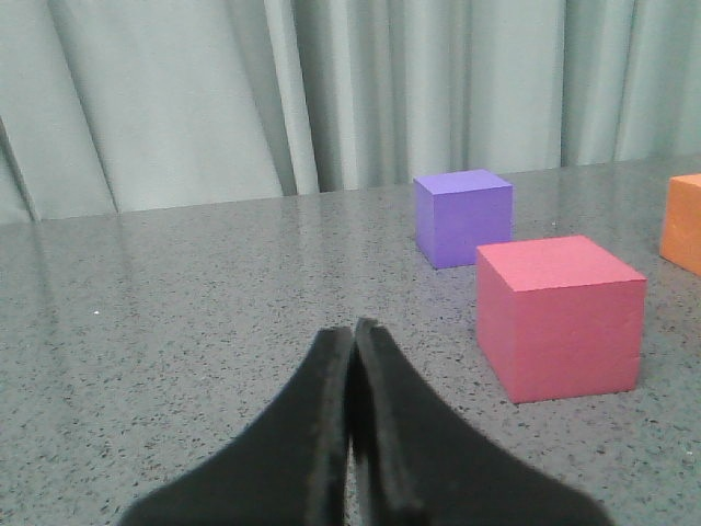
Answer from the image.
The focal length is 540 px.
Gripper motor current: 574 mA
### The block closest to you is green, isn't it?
Pink

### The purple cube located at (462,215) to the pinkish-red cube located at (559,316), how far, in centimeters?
16.5 centimetres

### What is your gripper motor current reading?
My gripper motor current is 574 mA.

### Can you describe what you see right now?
I see pink, purple and orange blocks on a speckled grey surface, with pale curtains behind them and my dark gripper at the bottom.

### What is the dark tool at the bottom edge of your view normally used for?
It is a gripper, normally used for grasping and holding objects.

